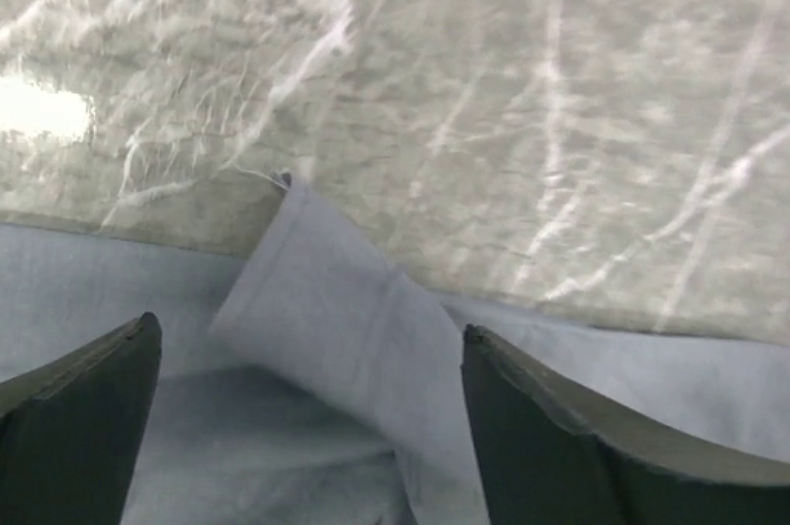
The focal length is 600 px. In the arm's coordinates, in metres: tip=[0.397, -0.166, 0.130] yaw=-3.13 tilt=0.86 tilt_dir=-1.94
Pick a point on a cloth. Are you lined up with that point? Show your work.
Cloth: at (306, 442)
Going straight down, the gripper lands at: (261, 306)
Offset right in the picture ≈ 0.036 m
Offset up in the picture ≈ -0.070 m
Picture right, in the arm's axes = (cos(yaw), sin(yaw)) = (cos(-3.13), sin(-3.13)) = (-1.000, -0.012)
Picture up, in the arm's axes = (-sin(yaw), cos(yaw)) = (0.012, -1.000)
Move = offset right × picture right + offset up × picture up = 0.036 × (-1.000, -0.012) + (-0.070) × (0.012, -1.000) = (-0.037, 0.070) m
Target = tip + move = (0.397, -0.166) + (-0.037, 0.070) = (0.360, -0.096) m
Length of the move = √((-0.037)² + 0.070²) = 0.079 m
Lined up (within 0.02 m)? 0.079 ≥ 0.02, so no
